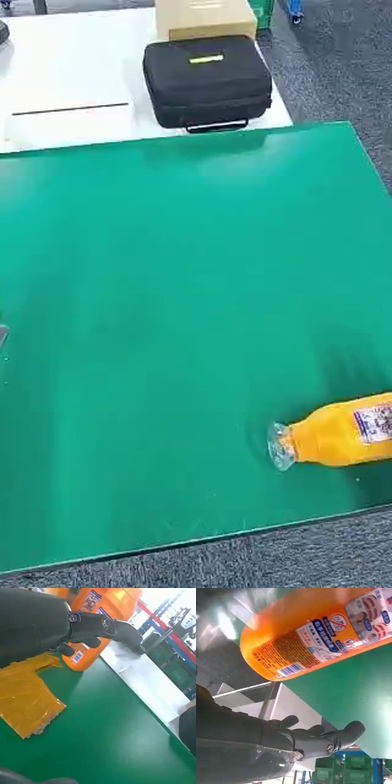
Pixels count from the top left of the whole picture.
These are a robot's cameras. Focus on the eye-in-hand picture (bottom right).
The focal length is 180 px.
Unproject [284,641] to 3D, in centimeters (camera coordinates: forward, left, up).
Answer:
(17.2, 0.8, 4.3)

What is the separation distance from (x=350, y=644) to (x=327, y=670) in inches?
5.11

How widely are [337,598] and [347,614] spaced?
14 mm

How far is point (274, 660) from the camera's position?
0.635 feet

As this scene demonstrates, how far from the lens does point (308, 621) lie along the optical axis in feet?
0.49

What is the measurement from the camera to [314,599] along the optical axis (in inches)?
5.54

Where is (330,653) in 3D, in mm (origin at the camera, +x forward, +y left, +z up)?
(169, -35, 32)

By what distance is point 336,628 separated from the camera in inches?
5.76

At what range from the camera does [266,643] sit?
0.598 feet

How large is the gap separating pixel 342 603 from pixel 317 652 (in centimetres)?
5.2

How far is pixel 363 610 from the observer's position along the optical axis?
0.13 meters

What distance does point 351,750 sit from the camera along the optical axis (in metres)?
2.62

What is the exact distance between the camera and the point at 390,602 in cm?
12.1

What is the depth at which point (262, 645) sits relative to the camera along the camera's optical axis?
0.18 metres

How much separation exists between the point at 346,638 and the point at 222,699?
1925 mm

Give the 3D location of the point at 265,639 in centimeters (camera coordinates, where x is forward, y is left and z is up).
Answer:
(18.0, 2.8, 4.6)

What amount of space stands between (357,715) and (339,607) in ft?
1.05
